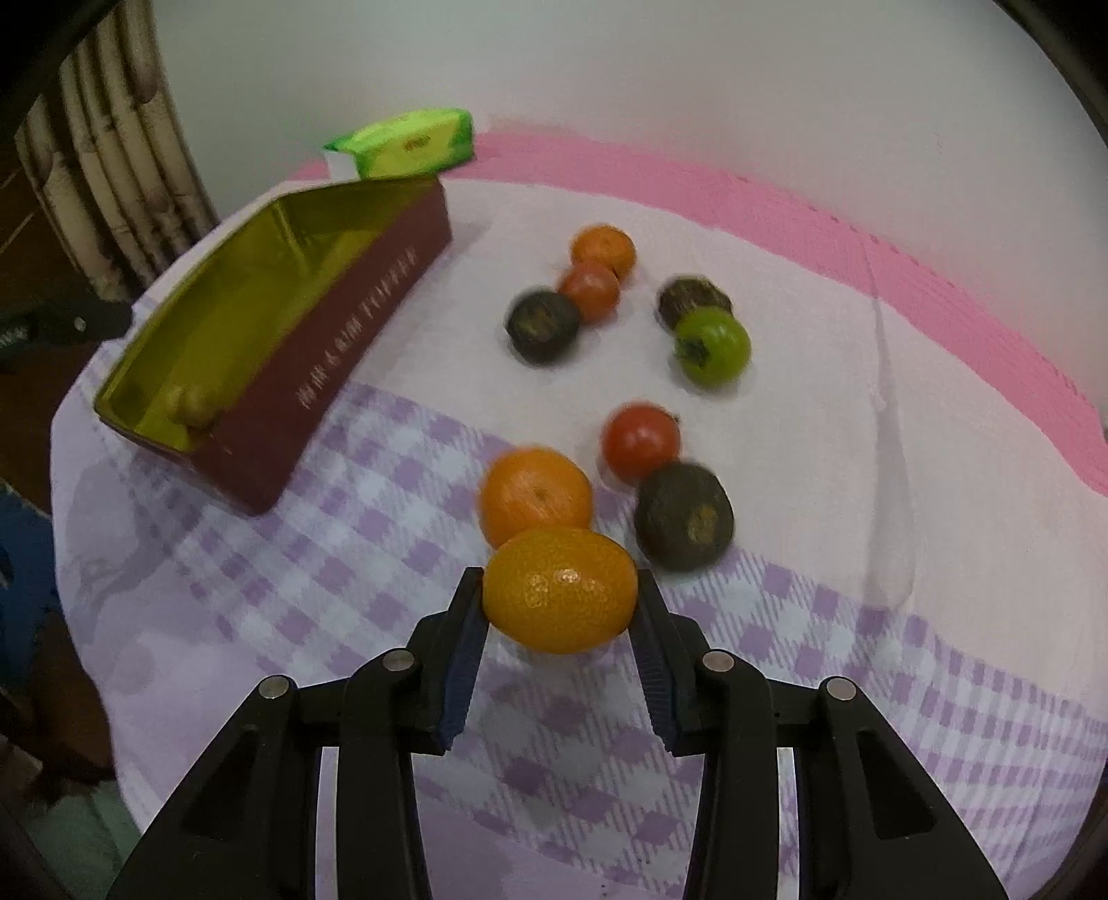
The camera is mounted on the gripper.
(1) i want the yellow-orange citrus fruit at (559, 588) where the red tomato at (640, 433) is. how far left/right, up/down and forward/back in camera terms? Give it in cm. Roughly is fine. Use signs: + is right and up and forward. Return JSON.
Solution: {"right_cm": 3, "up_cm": 4, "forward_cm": 6}
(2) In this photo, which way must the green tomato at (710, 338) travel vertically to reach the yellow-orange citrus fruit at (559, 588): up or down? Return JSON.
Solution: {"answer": "down"}
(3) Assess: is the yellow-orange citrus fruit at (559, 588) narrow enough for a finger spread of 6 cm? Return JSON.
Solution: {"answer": true}
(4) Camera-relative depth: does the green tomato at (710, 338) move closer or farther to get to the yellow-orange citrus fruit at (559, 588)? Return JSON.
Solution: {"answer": "closer"}
